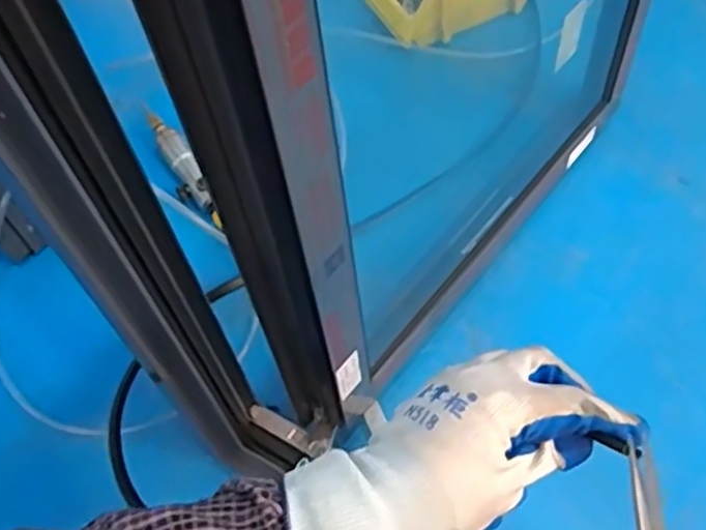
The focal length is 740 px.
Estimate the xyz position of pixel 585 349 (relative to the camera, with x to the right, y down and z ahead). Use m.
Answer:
(0.289, 0.105, 0.885)

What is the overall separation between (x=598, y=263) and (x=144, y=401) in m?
0.59

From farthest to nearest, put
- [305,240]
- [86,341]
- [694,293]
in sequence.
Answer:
[86,341]
[694,293]
[305,240]

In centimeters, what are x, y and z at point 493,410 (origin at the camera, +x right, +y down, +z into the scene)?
(6.4, 6.6, 32.6)

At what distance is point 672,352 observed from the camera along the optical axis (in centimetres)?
87.2

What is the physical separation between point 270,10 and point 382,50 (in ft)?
2.71

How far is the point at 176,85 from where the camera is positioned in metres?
0.45

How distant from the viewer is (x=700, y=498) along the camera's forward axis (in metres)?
0.80

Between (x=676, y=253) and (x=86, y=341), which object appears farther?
(x=86, y=341)

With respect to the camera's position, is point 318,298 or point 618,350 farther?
point 618,350

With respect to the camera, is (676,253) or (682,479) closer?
(682,479)

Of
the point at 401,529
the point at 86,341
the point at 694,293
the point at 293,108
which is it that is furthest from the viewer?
the point at 86,341

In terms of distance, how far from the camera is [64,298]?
1.09 metres

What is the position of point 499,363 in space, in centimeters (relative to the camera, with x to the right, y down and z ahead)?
(7.2, 4.9, 35.4)

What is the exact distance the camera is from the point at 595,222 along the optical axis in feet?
3.22

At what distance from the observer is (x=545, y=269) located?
936mm

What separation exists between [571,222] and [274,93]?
0.66 metres

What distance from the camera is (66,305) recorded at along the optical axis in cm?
109.5

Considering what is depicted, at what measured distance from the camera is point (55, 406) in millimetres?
991

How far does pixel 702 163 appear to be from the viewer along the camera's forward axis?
102.9 centimetres

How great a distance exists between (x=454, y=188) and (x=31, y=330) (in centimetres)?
59.3

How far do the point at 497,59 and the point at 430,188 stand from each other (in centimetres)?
29.2

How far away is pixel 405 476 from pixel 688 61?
104.4cm
